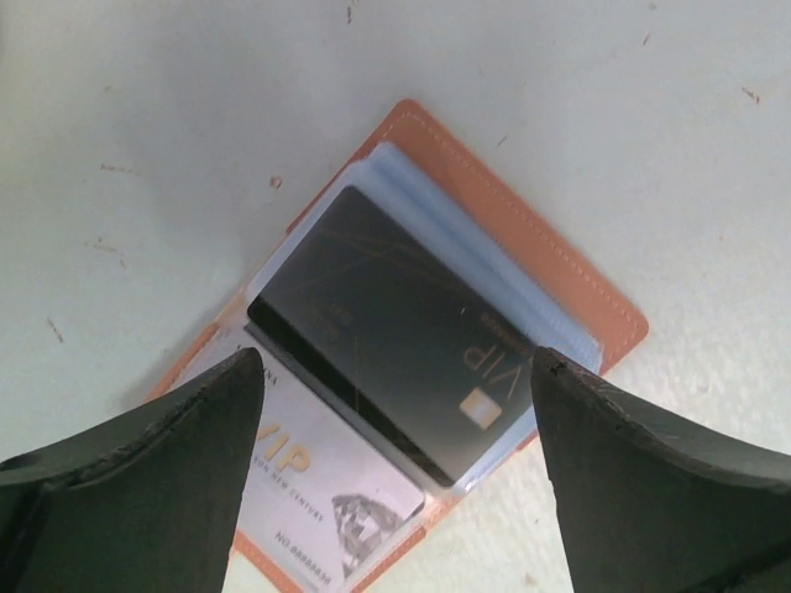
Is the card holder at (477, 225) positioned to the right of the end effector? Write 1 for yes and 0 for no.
1

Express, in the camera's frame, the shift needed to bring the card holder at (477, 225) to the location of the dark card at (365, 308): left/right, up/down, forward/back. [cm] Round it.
Left: 3 centimetres, then down: 3 centimetres, then forward: 0 centimetres

